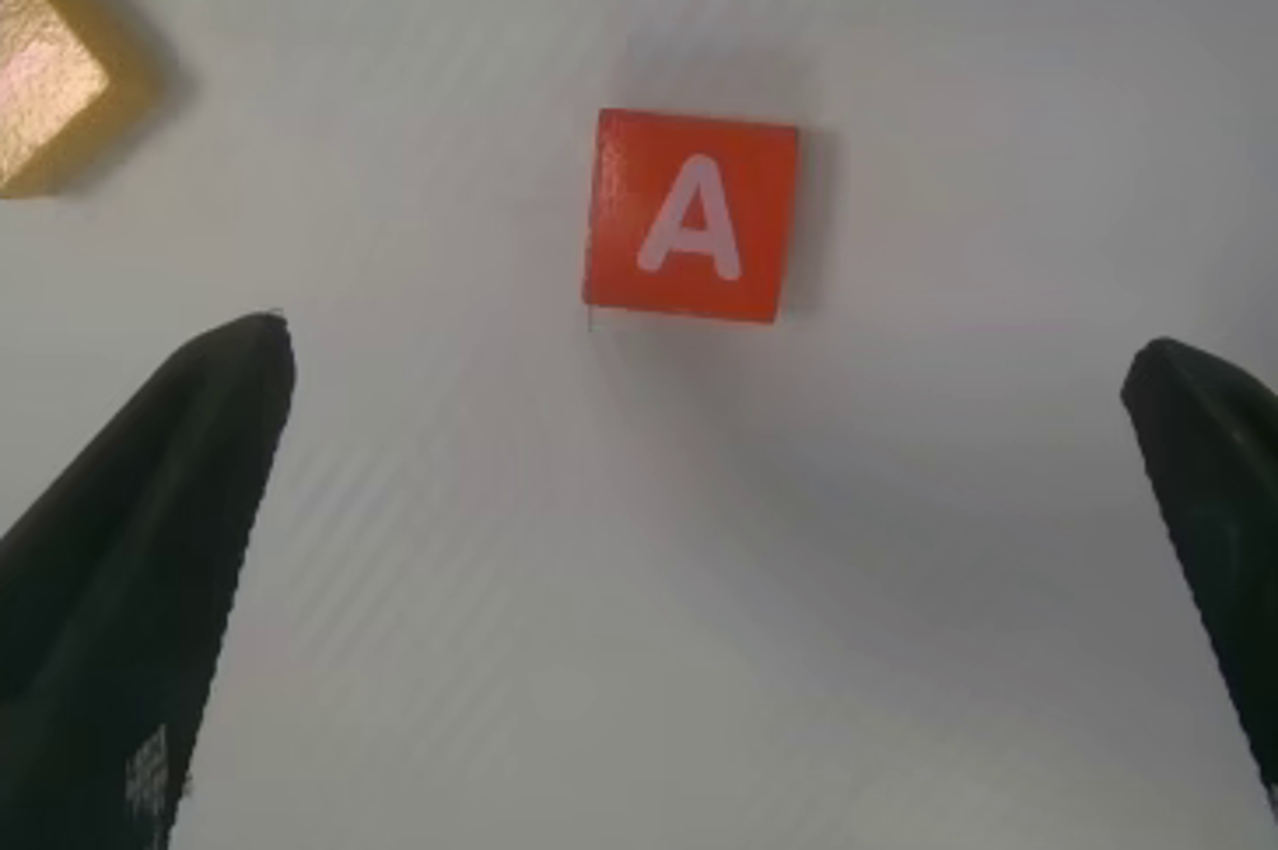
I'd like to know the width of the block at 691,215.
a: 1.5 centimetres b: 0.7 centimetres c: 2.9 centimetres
c
